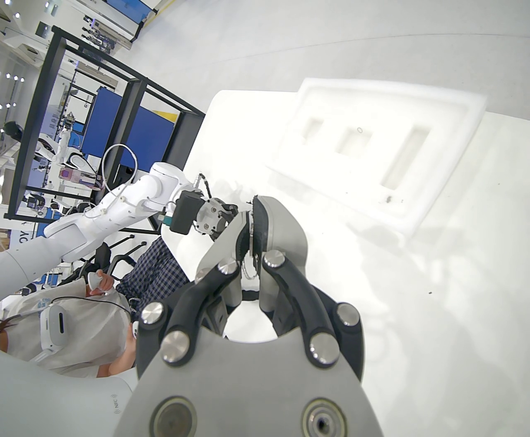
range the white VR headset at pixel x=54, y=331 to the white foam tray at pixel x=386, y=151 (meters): 1.094
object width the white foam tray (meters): 0.206
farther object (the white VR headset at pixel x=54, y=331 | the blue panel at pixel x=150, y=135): blue panel
